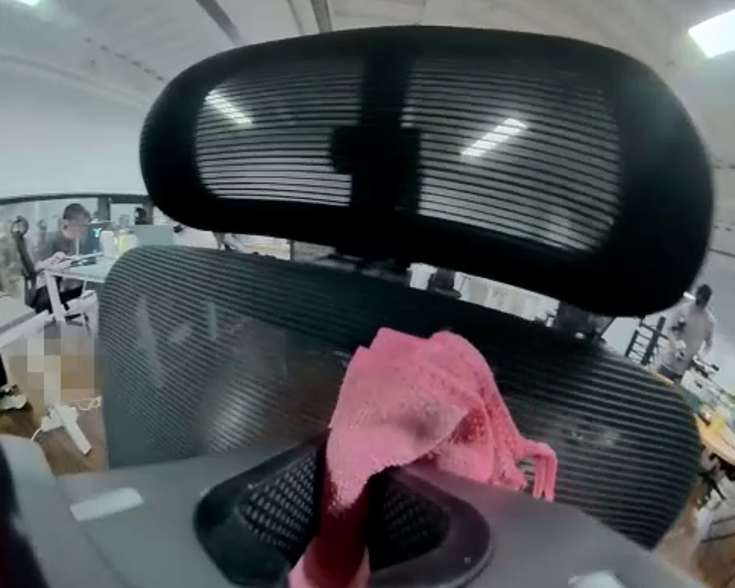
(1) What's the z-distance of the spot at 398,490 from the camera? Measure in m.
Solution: Roughly 0.065 meters
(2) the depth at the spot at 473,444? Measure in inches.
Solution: Roughly 3.5 inches
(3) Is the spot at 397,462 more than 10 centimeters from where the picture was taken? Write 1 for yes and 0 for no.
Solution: 0
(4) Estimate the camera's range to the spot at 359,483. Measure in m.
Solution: Roughly 0.072 meters
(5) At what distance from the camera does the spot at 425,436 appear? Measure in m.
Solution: Roughly 0.080 meters
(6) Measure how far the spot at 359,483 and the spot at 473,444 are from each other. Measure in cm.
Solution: Roughly 5.5 centimeters
